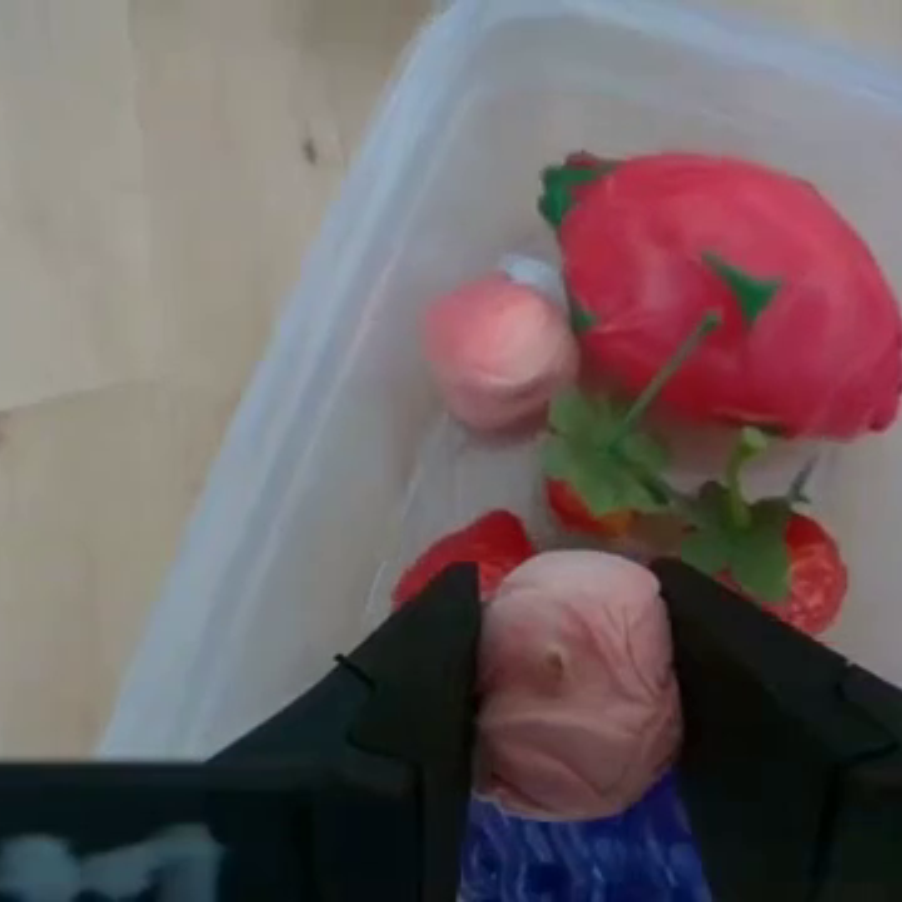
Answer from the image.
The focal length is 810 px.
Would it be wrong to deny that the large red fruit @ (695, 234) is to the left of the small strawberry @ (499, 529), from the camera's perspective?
no
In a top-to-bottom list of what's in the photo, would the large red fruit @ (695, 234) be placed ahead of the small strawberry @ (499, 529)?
yes
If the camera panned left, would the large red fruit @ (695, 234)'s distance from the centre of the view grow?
yes
